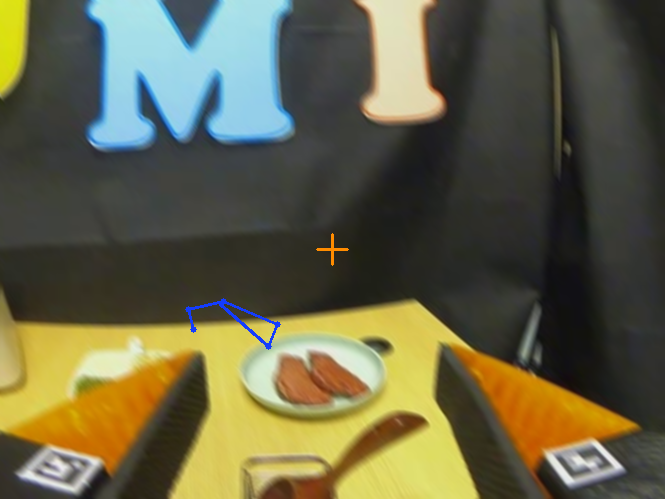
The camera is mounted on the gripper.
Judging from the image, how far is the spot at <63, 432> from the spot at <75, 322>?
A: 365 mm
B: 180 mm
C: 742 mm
C
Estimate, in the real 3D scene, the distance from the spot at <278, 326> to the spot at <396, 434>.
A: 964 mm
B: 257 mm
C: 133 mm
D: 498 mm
D
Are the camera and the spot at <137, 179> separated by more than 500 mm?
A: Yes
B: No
A
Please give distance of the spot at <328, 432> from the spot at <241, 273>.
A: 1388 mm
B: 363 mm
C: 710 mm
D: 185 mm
B
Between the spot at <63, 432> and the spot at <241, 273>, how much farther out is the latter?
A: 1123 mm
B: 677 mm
B
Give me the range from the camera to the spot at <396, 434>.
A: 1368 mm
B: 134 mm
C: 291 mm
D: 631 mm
C
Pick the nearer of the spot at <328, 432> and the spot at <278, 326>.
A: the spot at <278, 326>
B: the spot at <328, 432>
B
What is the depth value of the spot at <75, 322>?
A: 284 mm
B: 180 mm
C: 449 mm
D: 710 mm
D
